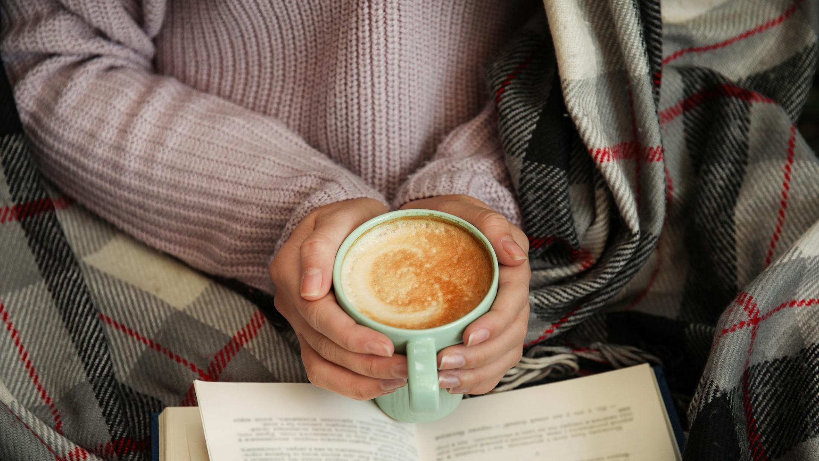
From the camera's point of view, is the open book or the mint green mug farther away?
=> the open book
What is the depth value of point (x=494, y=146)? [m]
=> 0.559 m
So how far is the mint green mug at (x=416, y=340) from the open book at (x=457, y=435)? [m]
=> 0.103 m
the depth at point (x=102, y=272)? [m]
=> 0.556 m
